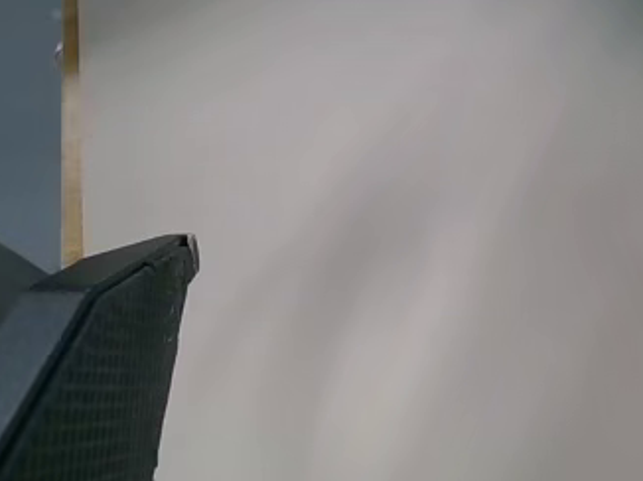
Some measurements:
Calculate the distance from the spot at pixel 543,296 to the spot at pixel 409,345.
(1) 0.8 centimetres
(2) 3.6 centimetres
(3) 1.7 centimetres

(2)

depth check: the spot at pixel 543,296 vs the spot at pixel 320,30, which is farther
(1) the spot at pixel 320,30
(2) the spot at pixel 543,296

(1)

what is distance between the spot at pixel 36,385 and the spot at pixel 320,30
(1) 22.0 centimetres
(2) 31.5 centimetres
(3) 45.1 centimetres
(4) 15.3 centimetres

(1)

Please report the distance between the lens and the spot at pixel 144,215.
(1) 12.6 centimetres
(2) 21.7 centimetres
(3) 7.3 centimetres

(2)

